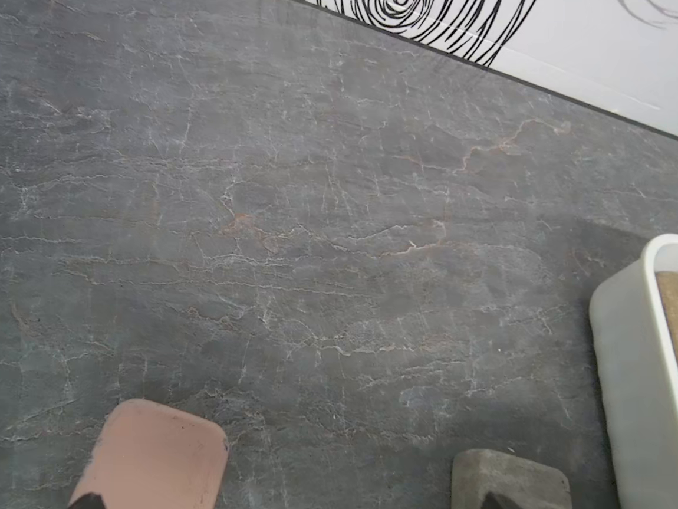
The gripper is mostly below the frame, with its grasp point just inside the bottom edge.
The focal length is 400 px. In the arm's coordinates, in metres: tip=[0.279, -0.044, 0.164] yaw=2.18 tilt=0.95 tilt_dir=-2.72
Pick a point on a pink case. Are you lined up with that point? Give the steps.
Pink case: at (155, 496)
Where the gripper would land if it went straight down: (228, 498)
Error right in the image ~ -0.040 m
Error up in the image ~ 0.001 m
Image right, in the arm's axes = (cos(yaw), sin(yaw)) = (cos(2.18), sin(2.18)) = (-0.572, 0.820)
Image up, in the arm's axes = (-sin(yaw), cos(yaw)) = (-0.820, -0.572)
Move = error right * image right + error up * image up = -0.040 * (-0.572, 0.820) + 0.001 * (-0.820, -0.572) = (0.022, -0.033) m
New position = tip + move = (0.279, -0.044) + (0.022, -0.033) = (0.301, -0.077) m
Distance to move = sqrt(0.022**2 + (-0.033)**2) = 0.040 m
Lined up (within 0.02 m)? 0.040 >= 0.02, so no
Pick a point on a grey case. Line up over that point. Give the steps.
Grey case: at (510, 483)
Where the gripper would land if it went straight down: (228, 498)
Error right in the image ~ 0.178 m
Error up in the image ~ 0.007 m
Image right, in the arm's axes = (cos(yaw), sin(yaw)) = (cos(2.18), sin(2.18)) = (-0.572, 0.820)
Image up, in the arm's axes = (-sin(yaw), cos(yaw)) = (-0.820, -0.572)
Move = error right * image right + error up * image up = 0.178 * (-0.572, 0.820) + 0.007 * (-0.820, -0.572) = (-0.108, 0.142) m
New position = tip + move = (0.279, -0.044) + (-0.108, 0.142) = (0.171, 0.098) m
Distance to move = sqrt((-0.108)**2 + 0.142**2) = 0.178 m
Lined up before the move (within 0.02 m)? 0.178 >= 0.02, so no
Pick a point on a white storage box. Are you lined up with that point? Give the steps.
White storage box: at (622, 355)
Where the gripper would land if it went straight down: (228, 498)
Error right in the image ~ 0.289 m
Error up in the image ~ 0.091 m
Image right, in the arm's axes = (cos(yaw), sin(yaw)) = (cos(2.18), sin(2.18)) = (-0.572, 0.820)
Image up, in the arm's axes = (-sin(yaw), cos(yaw)) = (-0.820, -0.572)
Move = error right * image right + error up * image up = 0.289 * (-0.572, 0.820) + 0.091 * (-0.820, -0.572) = (-0.240, 0.185) m
New position = tip + move = (0.279, -0.044) + (-0.240, 0.185) = (0.039, 0.141) m
Distance to move = sqrt((-0.240)**2 + 0.185**2) = 0.303 m
Lined up (within 0.02 m)? 0.303 >= 0.02, so no
